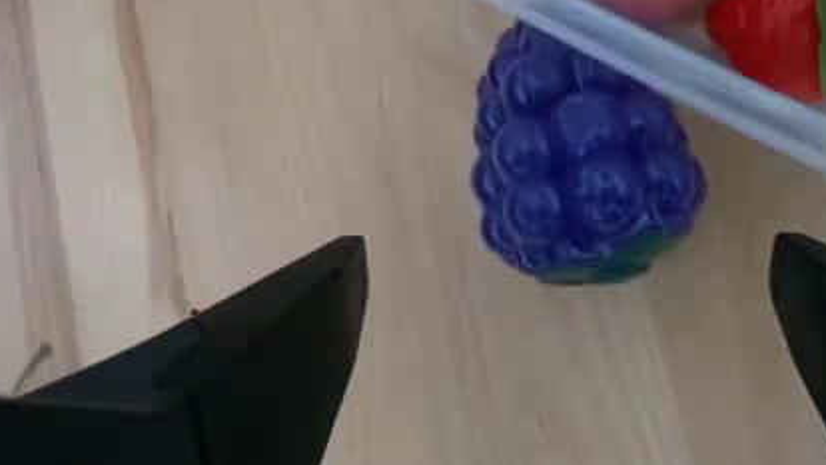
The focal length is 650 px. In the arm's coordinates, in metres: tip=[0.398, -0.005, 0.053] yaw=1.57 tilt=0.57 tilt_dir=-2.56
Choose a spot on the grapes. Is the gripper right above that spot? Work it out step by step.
Grapes: at (581, 168)
Going straight down, the gripper lands at: (585, 256)
Offset right in the picture ~ 0.000 m
Offset up in the picture ~ 0.016 m
Picture right, in the arm's axes = (cos(yaw), sin(yaw)) = (cos(1.57), sin(1.57)) = (0.001, 1.000)
Picture up, in the arm's axes = (-sin(yaw), cos(yaw)) = (-1.000, 0.001)
Move = offset right * picture right + offset up * picture up = 0.000 * (0.001, 1.000) + 0.016 * (-1.000, 0.001) = (-0.016, 0.000) m
Goal = tip + move = (0.398, -0.005) + (-0.016, 0.000) = (0.382, -0.005) m
Length of the move = sqrt((-0.016)**2 + 0.000**2) = 0.016 m
Lined up (within 0.02 m)? 0.016 < 0.02, so yes
